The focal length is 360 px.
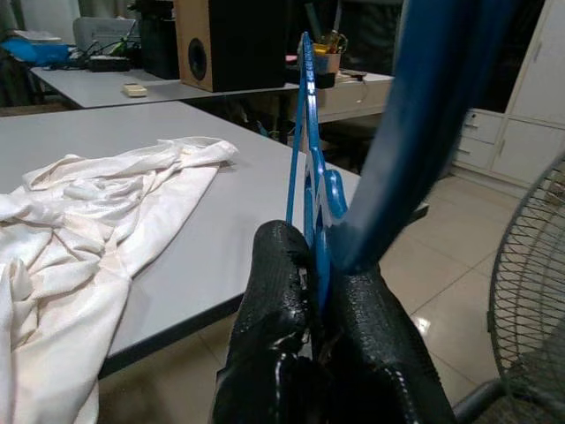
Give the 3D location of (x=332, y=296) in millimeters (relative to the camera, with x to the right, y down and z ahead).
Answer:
(9, 16, 67)

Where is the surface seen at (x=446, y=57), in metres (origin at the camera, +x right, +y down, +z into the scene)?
(0.022, -0.020, 0.048)

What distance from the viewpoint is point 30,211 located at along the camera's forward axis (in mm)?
266

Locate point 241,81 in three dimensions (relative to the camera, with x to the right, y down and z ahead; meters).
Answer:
(-0.120, -0.359, 1.018)

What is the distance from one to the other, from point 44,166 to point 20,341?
35.4 cm

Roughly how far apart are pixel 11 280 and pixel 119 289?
2.55 inches

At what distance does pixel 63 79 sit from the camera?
1056mm

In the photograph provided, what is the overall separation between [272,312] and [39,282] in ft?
0.76

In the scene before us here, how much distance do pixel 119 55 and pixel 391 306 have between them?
1.54 meters

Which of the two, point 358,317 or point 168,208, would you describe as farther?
point 168,208

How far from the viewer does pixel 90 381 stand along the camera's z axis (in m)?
0.21

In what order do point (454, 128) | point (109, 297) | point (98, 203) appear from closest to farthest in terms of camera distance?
1. point (454, 128)
2. point (109, 297)
3. point (98, 203)

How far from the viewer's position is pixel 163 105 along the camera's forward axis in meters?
0.84

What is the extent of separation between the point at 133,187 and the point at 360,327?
0.37m

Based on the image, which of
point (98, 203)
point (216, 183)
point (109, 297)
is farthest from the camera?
point (216, 183)

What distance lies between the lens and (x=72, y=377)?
0.20m

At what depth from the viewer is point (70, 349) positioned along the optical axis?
0.21m

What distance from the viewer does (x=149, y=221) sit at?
1.139ft

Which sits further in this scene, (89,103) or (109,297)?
(89,103)

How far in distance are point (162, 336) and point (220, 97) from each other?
0.83m

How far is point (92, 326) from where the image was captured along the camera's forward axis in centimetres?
22.6

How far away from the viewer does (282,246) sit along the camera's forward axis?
0.08 meters

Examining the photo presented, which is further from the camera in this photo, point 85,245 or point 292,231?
point 85,245
